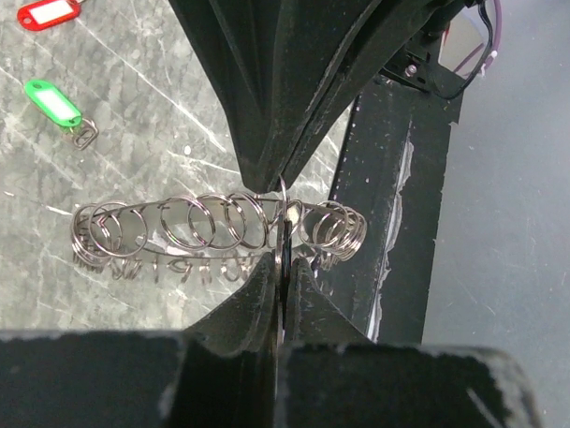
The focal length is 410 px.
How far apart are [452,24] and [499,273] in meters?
0.313

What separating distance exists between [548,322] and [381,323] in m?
0.210

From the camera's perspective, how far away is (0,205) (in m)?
0.301

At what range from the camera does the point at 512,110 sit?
0.490 m

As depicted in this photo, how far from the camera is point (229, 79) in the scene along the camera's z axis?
0.127m

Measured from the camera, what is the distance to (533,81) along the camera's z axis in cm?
51.8

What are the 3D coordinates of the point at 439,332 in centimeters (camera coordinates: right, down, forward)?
(14.7, 11.2, 37.6)

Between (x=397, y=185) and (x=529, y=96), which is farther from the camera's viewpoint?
(x=529, y=96)

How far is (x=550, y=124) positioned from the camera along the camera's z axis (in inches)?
19.97

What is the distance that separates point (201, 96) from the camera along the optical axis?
14.61 inches

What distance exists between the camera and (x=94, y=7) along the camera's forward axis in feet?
1.190

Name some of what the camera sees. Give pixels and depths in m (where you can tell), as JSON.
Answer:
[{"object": "green-tagged key", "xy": [54, 101], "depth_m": 0.324}, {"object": "keyring", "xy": [191, 228]}, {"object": "red-tagged key", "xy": [49, 10], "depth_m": 0.346}]

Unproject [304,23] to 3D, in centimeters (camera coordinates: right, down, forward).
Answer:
(0.4, -3.6, 7.7)

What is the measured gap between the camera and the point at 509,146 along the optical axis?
472 millimetres

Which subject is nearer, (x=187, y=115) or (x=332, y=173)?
(x=187, y=115)

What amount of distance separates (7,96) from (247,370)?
36.3 centimetres

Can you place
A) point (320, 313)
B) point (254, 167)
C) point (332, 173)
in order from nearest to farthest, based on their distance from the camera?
point (320, 313) < point (254, 167) < point (332, 173)

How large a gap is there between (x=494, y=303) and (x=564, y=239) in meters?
0.144
